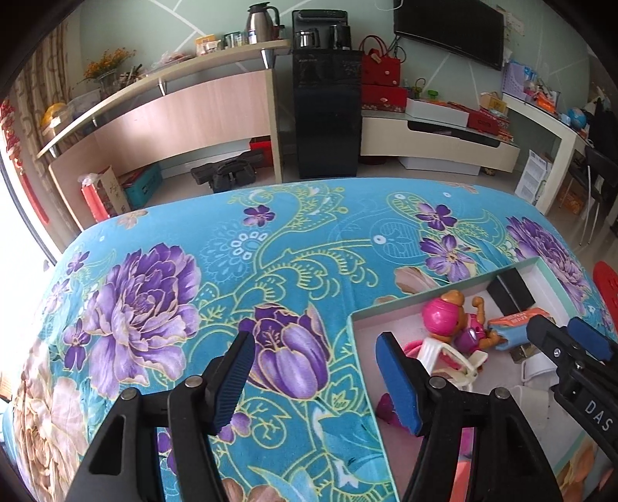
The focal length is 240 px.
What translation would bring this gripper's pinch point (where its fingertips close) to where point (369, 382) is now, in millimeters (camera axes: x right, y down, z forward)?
(45, 53, 41)

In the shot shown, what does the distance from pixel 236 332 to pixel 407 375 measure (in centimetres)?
16.7

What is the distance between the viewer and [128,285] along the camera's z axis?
239 millimetres

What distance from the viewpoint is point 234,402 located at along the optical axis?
81 millimetres

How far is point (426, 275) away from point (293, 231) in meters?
0.163

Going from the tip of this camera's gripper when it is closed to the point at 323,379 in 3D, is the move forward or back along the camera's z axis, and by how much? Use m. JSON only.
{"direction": "forward", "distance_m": 0.049}

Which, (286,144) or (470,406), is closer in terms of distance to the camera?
(470,406)

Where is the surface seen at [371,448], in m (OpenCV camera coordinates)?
(0.043, 0.131, 0.138)

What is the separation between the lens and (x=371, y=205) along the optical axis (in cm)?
31.2

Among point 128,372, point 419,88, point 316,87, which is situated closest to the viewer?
point 128,372

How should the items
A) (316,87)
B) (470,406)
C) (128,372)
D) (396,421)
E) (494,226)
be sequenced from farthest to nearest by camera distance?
(316,87) → (494,226) → (128,372) → (396,421) → (470,406)

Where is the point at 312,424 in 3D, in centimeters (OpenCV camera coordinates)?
(-0.1, 11.5, 15.4)

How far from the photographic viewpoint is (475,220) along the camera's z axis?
29.5cm

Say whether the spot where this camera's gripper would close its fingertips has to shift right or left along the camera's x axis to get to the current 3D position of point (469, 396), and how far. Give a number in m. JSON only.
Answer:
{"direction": "right", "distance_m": 0.058}

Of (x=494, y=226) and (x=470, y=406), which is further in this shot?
(x=494, y=226)

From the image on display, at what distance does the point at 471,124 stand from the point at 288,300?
1671 millimetres

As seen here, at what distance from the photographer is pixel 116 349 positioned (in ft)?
0.602

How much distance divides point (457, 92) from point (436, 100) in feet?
0.823

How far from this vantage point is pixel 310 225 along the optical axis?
288 mm

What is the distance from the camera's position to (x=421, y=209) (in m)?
0.307

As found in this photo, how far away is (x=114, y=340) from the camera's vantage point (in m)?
0.190

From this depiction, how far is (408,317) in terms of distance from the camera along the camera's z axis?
20.8 centimetres

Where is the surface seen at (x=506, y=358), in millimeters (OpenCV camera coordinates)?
(191, 85, 165)

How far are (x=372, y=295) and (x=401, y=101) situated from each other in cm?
139.8

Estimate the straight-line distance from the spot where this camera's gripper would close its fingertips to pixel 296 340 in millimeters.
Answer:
78

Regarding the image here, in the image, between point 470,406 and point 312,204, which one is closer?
point 470,406

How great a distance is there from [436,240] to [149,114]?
151.2cm
